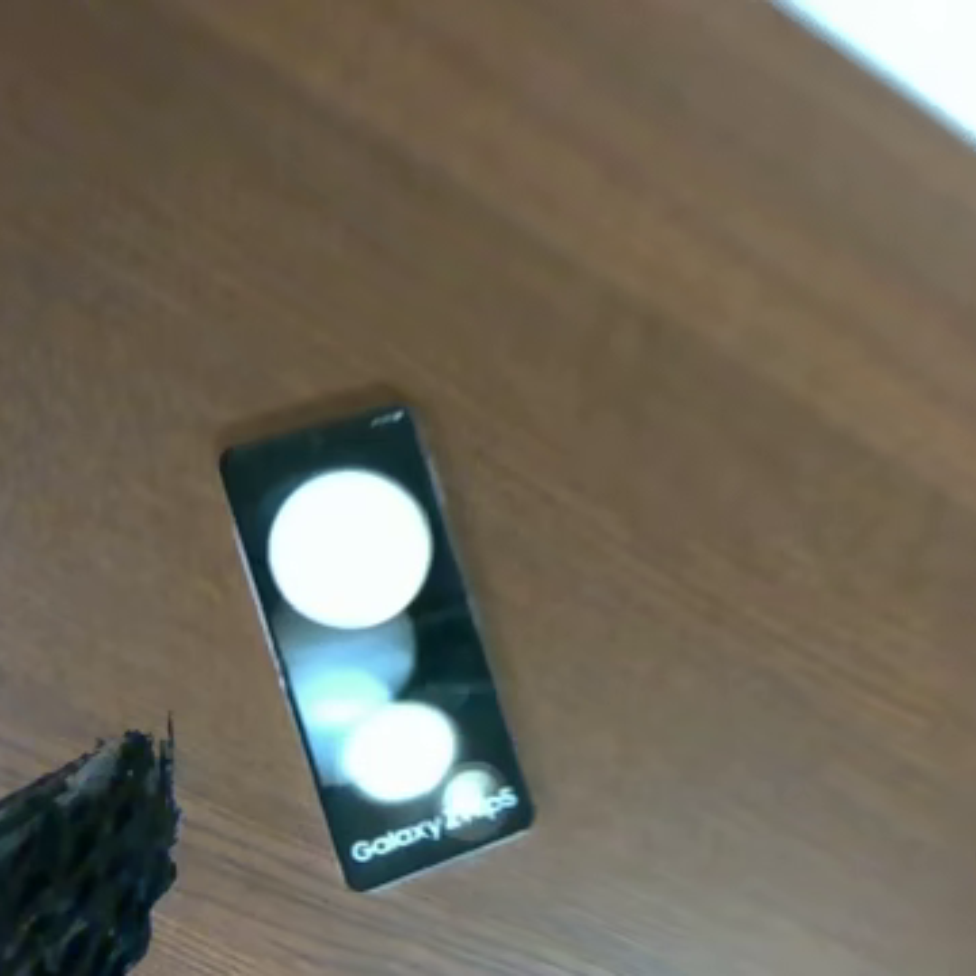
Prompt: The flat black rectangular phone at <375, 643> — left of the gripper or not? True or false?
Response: true

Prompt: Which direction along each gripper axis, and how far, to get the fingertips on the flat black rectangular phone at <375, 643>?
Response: left by 81 mm, down by 116 mm, forward by 188 mm

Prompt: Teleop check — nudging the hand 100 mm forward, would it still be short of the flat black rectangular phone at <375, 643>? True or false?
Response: true

